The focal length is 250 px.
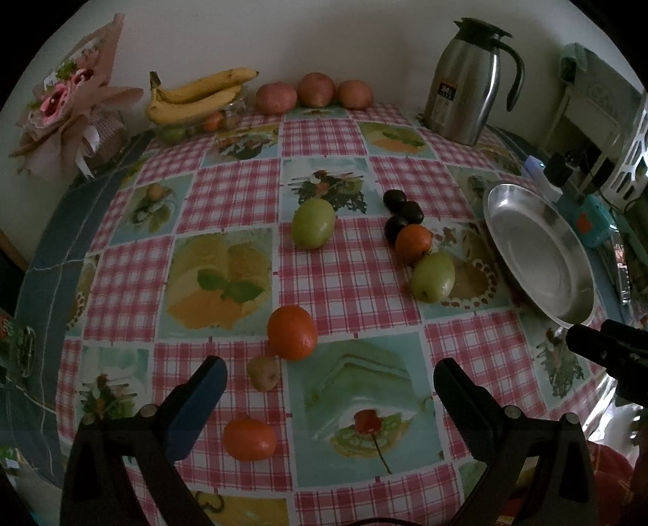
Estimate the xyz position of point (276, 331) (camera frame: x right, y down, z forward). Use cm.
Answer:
(-3.6, 3.3, 16.8)

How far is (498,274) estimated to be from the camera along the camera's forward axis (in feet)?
0.783

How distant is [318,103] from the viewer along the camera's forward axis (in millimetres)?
393

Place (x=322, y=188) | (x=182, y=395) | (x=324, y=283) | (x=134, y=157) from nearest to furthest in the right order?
(x=182, y=395) → (x=324, y=283) → (x=322, y=188) → (x=134, y=157)

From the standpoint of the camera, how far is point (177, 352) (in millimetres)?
185

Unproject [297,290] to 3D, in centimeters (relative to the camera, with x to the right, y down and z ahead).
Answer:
(-2.8, 0.5, 21.9)

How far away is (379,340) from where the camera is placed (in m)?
0.200

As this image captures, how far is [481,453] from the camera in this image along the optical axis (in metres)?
0.057

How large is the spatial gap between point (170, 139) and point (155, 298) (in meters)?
0.330

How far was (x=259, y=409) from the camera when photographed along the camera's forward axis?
169mm

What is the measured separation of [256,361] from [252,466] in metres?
0.085

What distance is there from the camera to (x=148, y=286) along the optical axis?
213mm

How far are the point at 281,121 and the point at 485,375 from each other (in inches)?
18.92

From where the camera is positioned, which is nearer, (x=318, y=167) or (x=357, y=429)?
(x=357, y=429)

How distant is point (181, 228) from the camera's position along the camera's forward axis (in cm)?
24.9

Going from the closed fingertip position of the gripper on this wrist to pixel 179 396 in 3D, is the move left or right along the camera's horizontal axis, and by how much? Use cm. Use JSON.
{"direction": "left", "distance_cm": 5.2}

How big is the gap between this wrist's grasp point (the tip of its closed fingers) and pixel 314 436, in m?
0.085

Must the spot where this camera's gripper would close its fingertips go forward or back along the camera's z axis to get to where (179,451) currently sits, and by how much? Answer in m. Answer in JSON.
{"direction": "back", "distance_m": 0.073}

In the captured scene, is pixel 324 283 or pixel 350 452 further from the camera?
pixel 324 283

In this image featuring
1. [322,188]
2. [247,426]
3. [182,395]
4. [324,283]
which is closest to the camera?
[182,395]

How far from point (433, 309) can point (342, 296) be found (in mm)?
87

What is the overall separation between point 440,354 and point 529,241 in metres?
0.241

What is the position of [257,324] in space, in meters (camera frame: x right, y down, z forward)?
(-0.060, 0.034, 0.203)

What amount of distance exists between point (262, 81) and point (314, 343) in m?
0.520

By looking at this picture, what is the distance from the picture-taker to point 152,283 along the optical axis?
0.214 m

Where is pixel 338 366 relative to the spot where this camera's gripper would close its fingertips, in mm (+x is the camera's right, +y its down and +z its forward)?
(8, 30, 58)

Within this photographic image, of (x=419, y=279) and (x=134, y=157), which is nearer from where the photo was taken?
(x=419, y=279)
